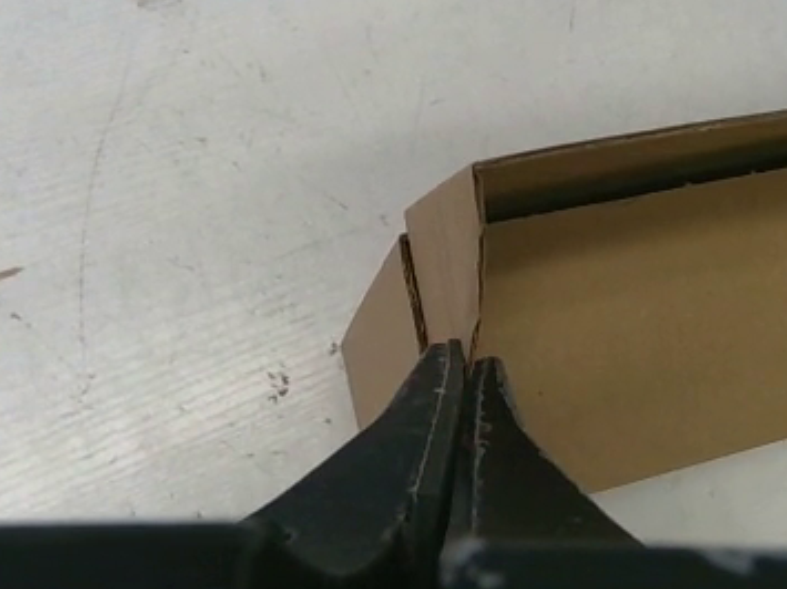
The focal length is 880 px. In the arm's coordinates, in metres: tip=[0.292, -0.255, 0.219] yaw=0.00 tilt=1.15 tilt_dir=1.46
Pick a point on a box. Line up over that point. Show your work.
Box: at (708, 291)
Where the gripper would land: (360, 444)
Offset right in the picture ≈ 0.063 m
Offset up in the picture ≈ 0.026 m
Picture right, in the arm's axes = (cos(yaw), sin(yaw)) = (cos(0.00), sin(0.00)) = (1.000, 0.000)
Picture up, in the arm's axes = (-sin(yaw), cos(yaw)) = (0.000, 1.000)
Move = offset right · picture right + offset up · picture up = 0.063 · (1.000, 0.000) + 0.026 · (0.000, 1.000) = (0.063, 0.026) m
Goal = tip + move = (0.292, -0.255) + (0.063, 0.026) = (0.355, -0.229) m
Distance to move = √(0.063² + 0.026²) = 0.068 m
Lined up already (within 0.02 m)? 0.068 ≥ 0.02, so no
